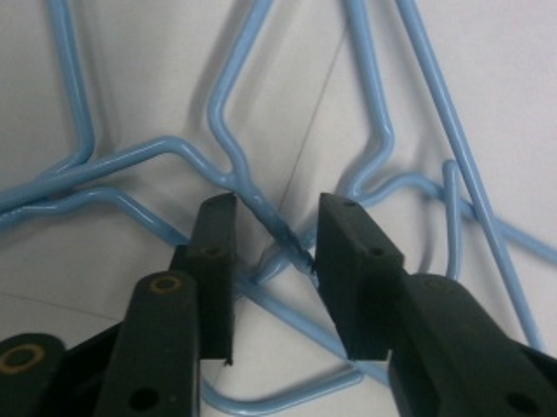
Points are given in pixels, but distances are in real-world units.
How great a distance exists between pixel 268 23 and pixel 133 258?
7.8 cm

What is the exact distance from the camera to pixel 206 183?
0.363 ft

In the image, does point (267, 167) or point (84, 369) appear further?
point (267, 167)

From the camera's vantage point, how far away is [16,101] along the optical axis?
0.09 m

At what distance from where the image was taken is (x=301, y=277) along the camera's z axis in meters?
0.13

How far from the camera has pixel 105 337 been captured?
6.5 centimetres

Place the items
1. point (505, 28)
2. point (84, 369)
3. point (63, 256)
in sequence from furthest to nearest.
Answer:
point (505, 28) > point (63, 256) > point (84, 369)

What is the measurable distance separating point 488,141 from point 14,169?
0.484 ft

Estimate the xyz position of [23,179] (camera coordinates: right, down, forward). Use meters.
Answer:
(-0.069, -0.008, 0.096)

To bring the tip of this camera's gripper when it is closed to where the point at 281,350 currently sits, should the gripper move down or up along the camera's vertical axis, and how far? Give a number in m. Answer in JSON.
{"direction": "down", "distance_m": 0.040}

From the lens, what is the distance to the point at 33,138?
9.4 centimetres

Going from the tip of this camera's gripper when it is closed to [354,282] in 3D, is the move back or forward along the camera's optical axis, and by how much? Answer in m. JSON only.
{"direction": "back", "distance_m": 0.037}

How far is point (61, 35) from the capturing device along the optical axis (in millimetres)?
90

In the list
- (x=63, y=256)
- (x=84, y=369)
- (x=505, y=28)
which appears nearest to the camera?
(x=84, y=369)

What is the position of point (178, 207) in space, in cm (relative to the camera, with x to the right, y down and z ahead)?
(-3.0, 0.0, 11.0)

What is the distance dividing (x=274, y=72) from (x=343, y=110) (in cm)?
2.5

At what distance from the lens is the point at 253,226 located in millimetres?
118

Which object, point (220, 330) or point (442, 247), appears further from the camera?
point (442, 247)

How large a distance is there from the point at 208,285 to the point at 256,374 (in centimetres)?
7.3

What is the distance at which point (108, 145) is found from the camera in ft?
0.33

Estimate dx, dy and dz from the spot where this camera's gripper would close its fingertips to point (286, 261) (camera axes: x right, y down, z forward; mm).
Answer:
(4, 9, 9)

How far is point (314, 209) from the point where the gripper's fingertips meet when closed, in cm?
1.8

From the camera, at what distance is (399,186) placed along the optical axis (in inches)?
4.97

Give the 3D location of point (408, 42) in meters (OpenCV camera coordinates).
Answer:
(0.039, -0.051, 0.119)

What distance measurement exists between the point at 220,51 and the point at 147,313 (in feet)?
0.25
